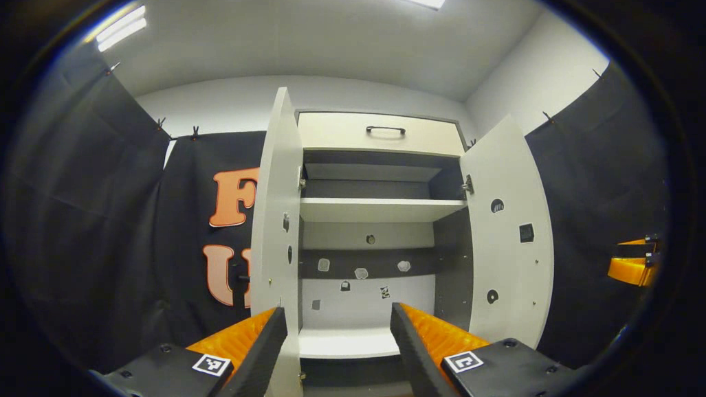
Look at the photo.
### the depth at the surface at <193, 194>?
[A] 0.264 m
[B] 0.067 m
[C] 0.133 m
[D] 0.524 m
A

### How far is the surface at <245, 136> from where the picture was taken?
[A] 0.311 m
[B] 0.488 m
A

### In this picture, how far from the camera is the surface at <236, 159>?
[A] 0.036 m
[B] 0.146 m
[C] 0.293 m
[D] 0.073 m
C

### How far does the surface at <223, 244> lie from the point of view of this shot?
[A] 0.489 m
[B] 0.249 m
B

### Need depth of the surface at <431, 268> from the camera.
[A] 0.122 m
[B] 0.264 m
B

